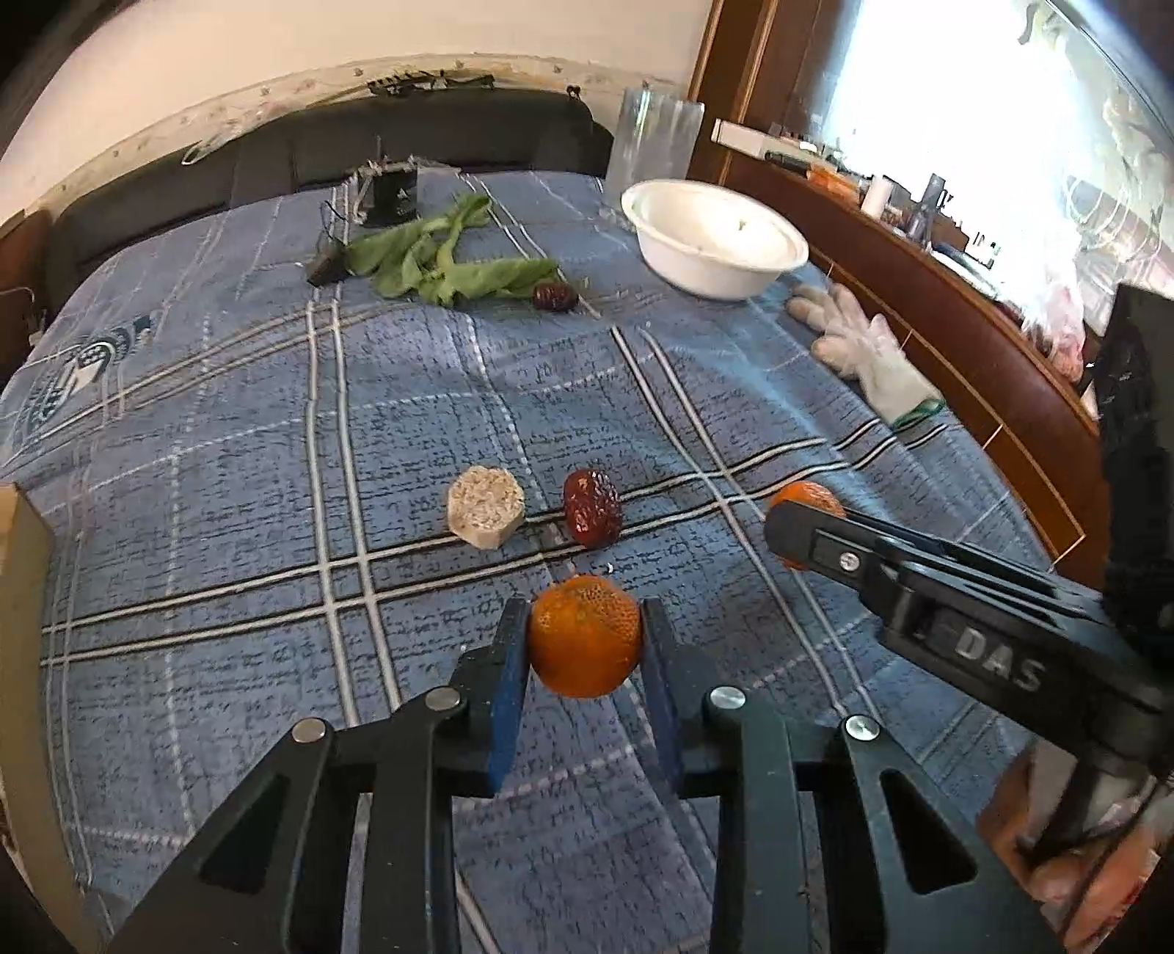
(1) How big is the red date seen at 593,507 along its longest side? I need it in centimeters.
Solution: 3 centimetres.
(2) how far away is the blue plaid cloth seen at 294,412 from the camera in this shot
[A] 34 centimetres [B] 17 centimetres [C] 9 centimetres
Solution: B
(3) I need the width of the red date seen at 593,507.
[A] 9 centimetres [B] 4 centimetres [C] 2 centimetres [D] 1 centimetre
Solution: C
(4) Find the distance between the white bowl seen at 716,239 and the camera.
[A] 116 centimetres [B] 34 centimetres [C] 63 centimetres
Solution: B
